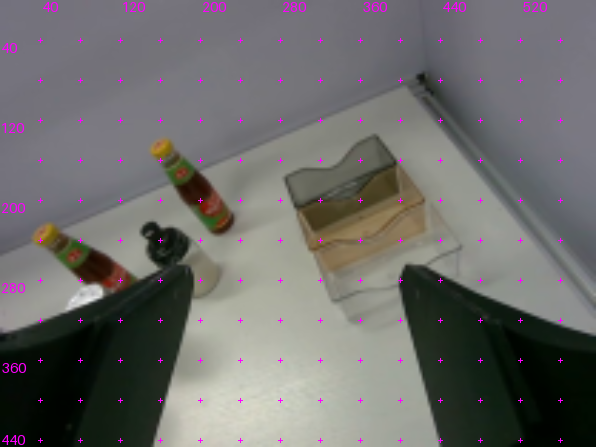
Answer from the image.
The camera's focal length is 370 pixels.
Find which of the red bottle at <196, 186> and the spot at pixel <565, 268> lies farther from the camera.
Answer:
The red bottle at <196, 186>
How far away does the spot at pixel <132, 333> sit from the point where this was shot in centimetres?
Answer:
About 9.9 centimeters
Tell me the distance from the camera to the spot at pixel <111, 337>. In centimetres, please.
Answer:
About 8.8 centimeters
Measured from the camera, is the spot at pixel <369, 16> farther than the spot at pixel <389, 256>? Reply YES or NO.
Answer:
YES
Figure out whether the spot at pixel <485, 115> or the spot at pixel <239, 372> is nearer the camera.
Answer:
The spot at pixel <239, 372>
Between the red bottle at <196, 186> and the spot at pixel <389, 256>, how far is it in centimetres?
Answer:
About 31.0 centimeters
